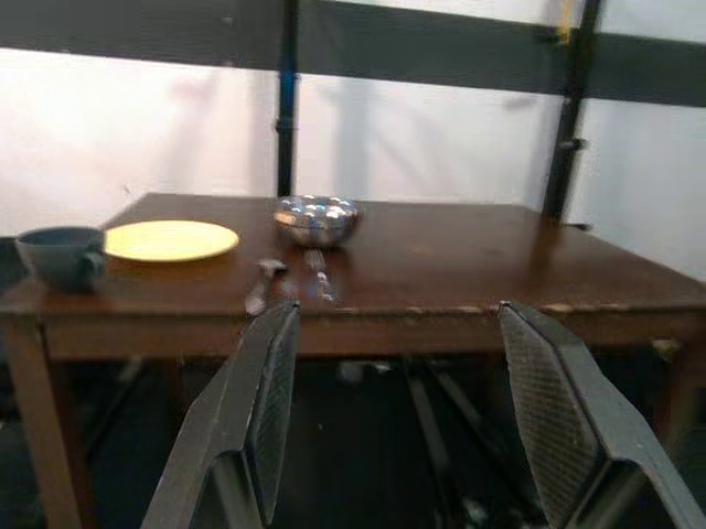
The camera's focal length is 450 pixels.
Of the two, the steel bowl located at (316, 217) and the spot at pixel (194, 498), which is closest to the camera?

the spot at pixel (194, 498)

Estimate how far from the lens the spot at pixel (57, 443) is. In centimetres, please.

approximately 52.1cm

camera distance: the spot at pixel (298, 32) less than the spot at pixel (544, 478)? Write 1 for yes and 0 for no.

0

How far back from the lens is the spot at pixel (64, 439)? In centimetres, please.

approximately 52.4cm

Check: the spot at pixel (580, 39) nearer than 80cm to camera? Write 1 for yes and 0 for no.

0

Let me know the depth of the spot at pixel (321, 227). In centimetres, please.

approximately 69.4cm

